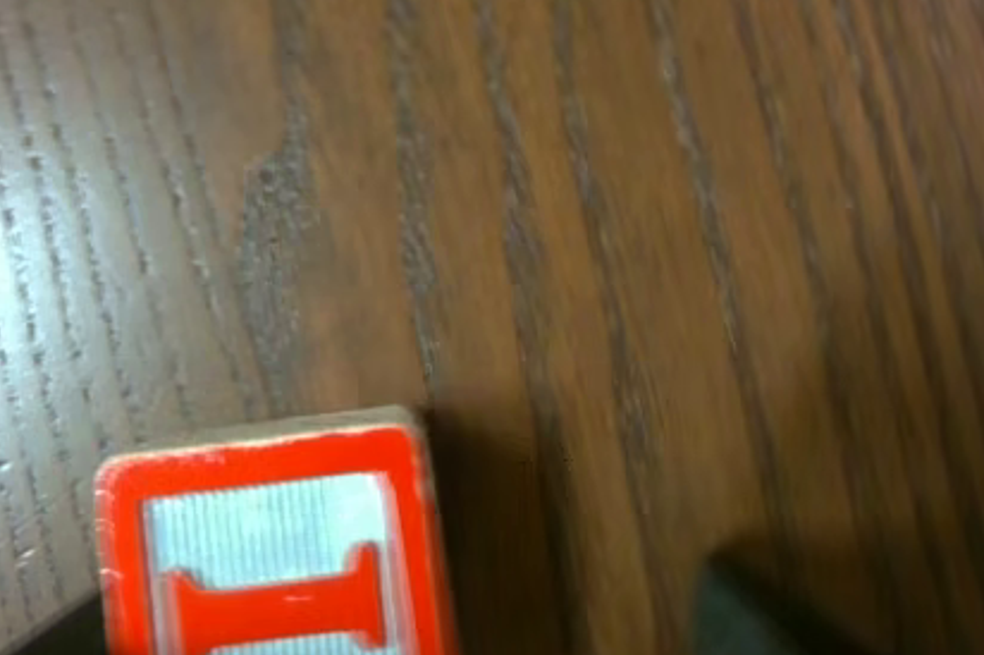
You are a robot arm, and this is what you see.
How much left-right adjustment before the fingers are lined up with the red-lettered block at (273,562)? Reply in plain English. The horizontal offset in the image from the tool tip to the red-lettered block at (273,562) is 1.3 centimetres left.
